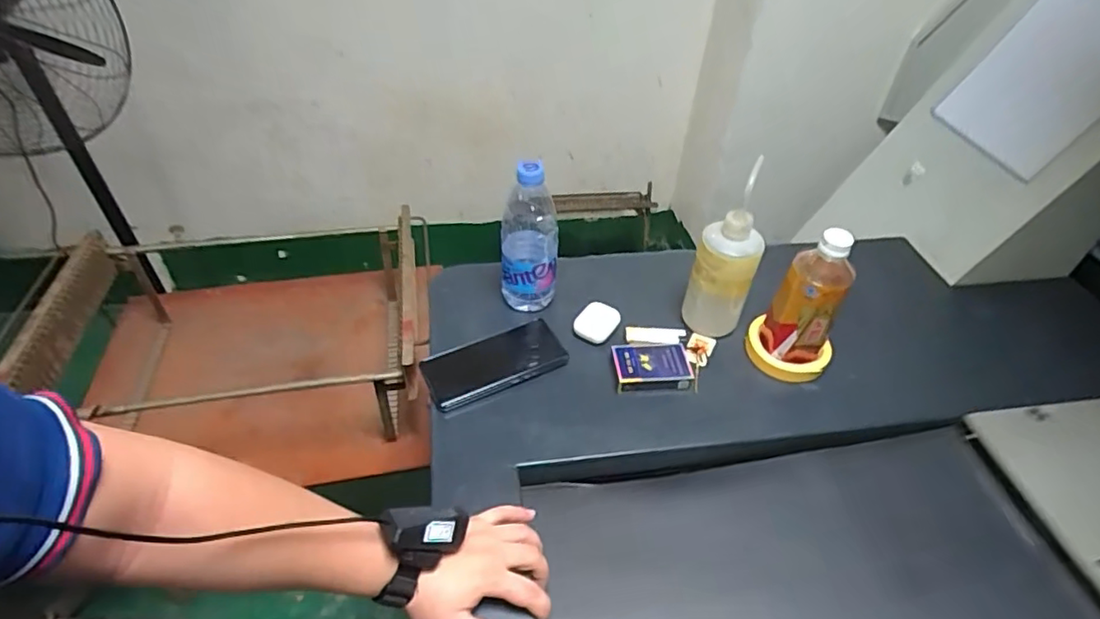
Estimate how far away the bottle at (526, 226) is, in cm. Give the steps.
Edges: (529, 160), (529, 312)
Actual span parallel to the image plane ~ 18.8 cm
Apparent span = 312 - 160 = 152 px
Focal length ~ 600 px
Depth = focal length * actual span / apparent span = 600 * 18.8 / 152 = 74.2 cm
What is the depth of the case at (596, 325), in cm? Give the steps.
Edges: (609, 305), (583, 340)
Actual span parallel to the image plane ~ 5.5 cm
Apparent span = sqrt((609 - 583)**2 + (340 - 305)**2) = 44 px
Depth = focal length * actual span / apparent span = 600 * 5.5 / 44 = 75.0 cm
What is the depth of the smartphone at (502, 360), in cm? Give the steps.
Edges: (428, 388), (558, 340)
Actual span parallel to the image plane ~ 16.9 cm
Apparent span = sqrt((558 - 428)**2 + (388 - 340)**2) = 139 px
Depth = focal length * actual span / apparent span = 600 * 16.9 / 139 = 72.9 cm
